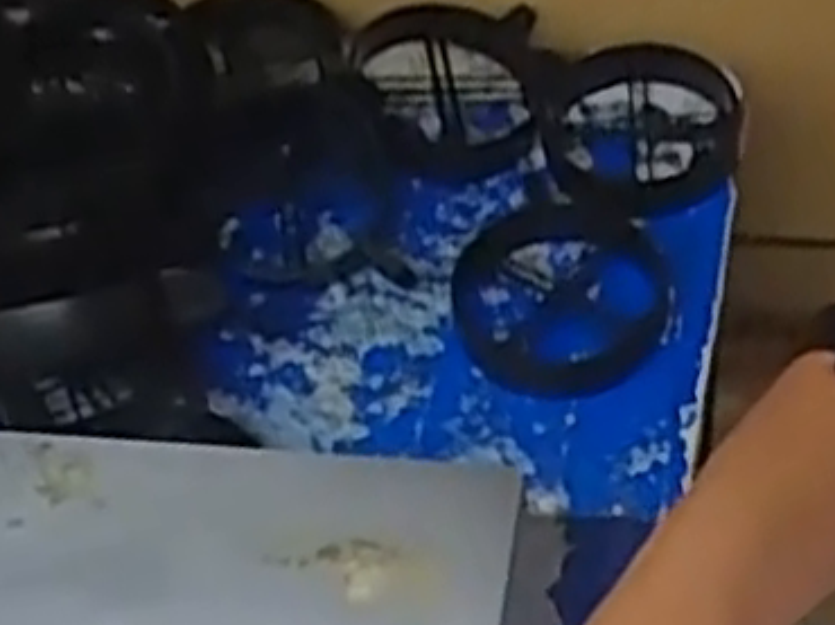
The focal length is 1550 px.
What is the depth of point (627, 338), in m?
0.73
